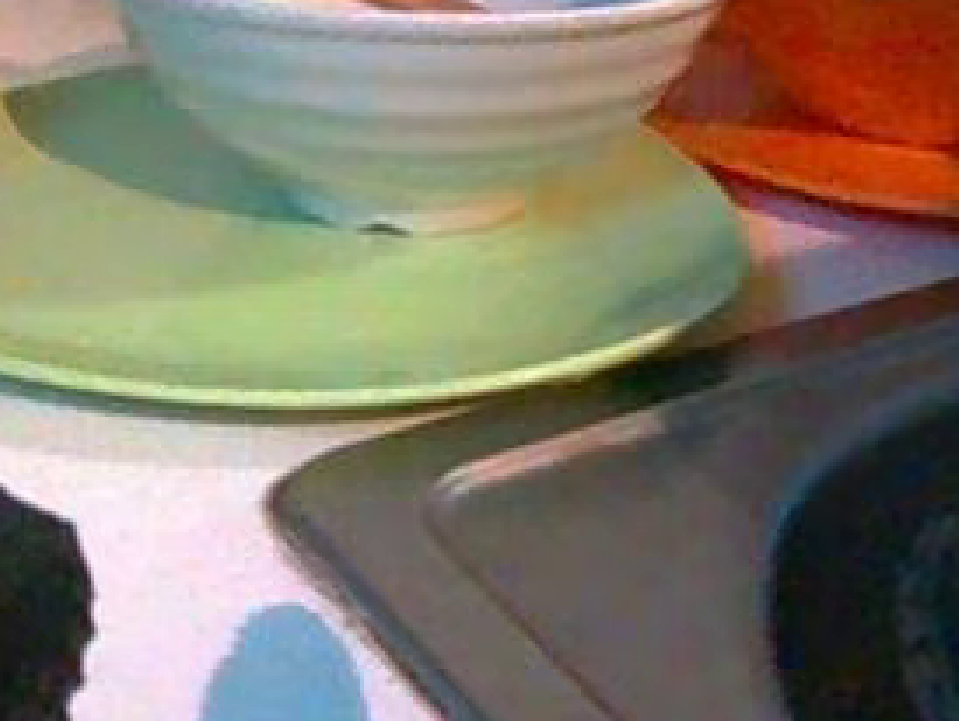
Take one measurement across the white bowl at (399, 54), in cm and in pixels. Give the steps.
Real size ≈ 12.2 cm
Edge pixels: (145, 54), (691, 54)
Apparent size = 691 - 145 = 546 px
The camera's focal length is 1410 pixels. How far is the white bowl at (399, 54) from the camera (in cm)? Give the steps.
Depth = focal length * real size / apparent size = 1410 * 12.2 / 546 = 31.5 cm
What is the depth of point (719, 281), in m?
0.31
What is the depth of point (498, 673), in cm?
22.3
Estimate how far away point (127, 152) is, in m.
0.39
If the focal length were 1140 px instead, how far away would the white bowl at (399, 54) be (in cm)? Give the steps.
Depth = focal length * real size / apparent size = 1140 * 12.2 / 546 = 25.5 cm
